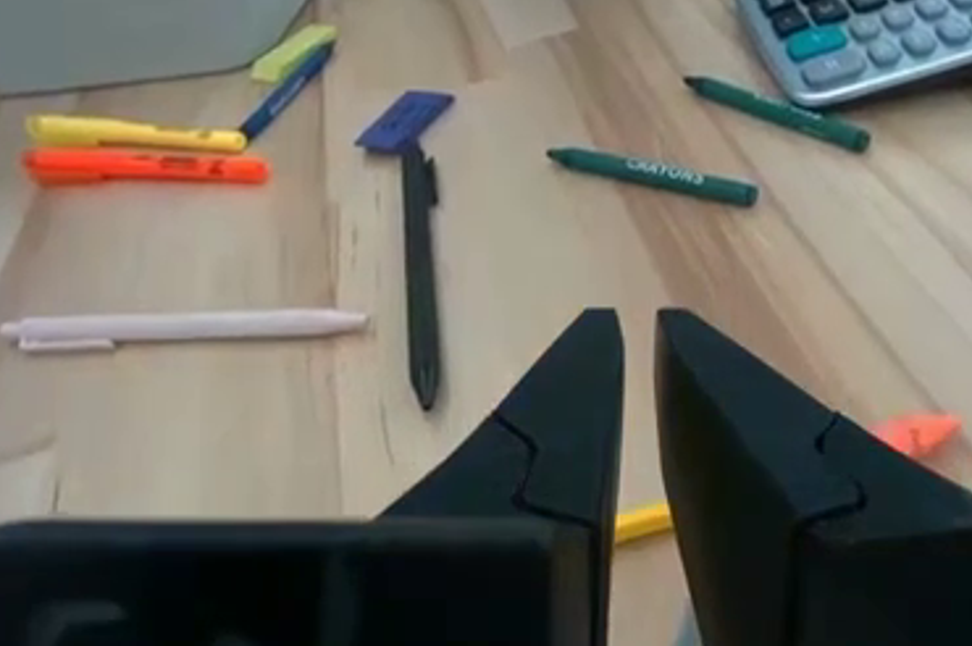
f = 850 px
Rotate the picture so its left edge becomes the top. Is the calculator now above or below the green crayon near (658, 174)?

below

In a copy of this image mirrored top-to-bottom, is the green crayon to the right or left of the calculator?

left

